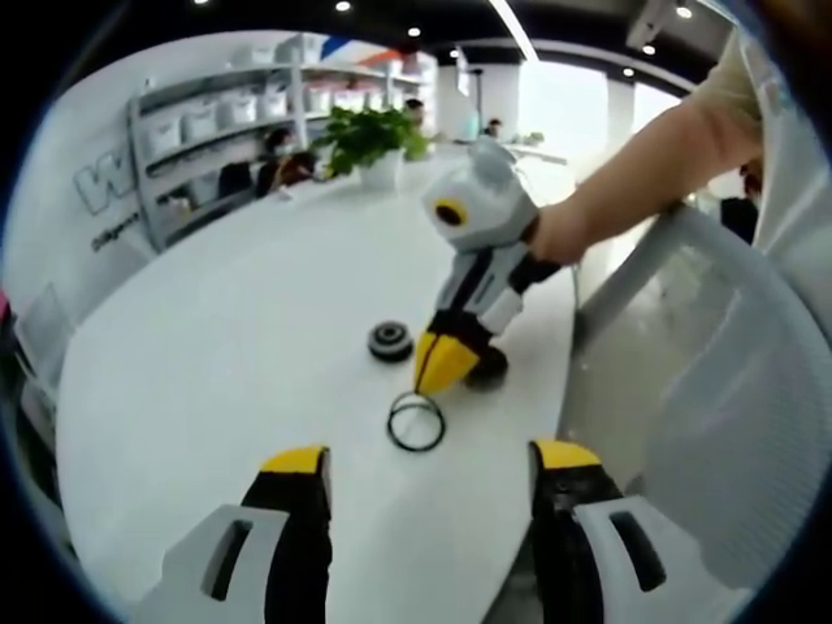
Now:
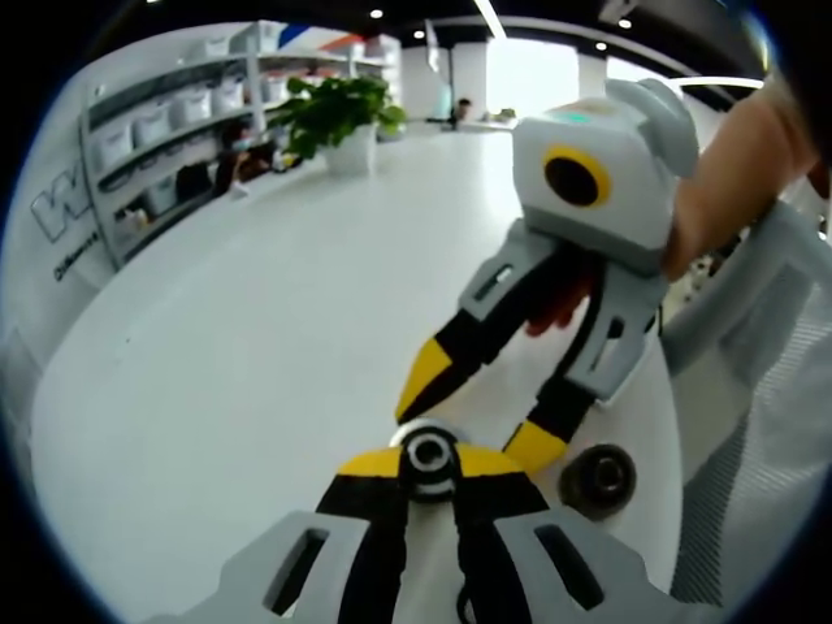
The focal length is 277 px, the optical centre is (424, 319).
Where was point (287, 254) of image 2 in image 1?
[328, 246]
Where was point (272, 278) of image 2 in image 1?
[317, 260]
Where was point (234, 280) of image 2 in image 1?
[288, 259]
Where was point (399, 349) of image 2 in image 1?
[391, 298]
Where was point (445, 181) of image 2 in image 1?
hidden
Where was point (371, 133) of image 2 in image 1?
[398, 157]
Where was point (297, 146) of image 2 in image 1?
[336, 163]
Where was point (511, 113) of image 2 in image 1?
[540, 137]
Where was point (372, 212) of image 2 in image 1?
[391, 222]
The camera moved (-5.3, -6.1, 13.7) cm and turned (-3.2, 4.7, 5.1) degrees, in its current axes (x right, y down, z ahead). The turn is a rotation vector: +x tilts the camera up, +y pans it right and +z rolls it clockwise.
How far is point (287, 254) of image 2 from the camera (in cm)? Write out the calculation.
Same point in image 1: (328, 246)
Lens distortion: too large to triangulate
Depth ≈ 32.1 cm
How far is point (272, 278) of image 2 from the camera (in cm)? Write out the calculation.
Same point in image 1: (317, 260)
Lens distortion: too large to triangulate
Depth ≈ 28.0 cm
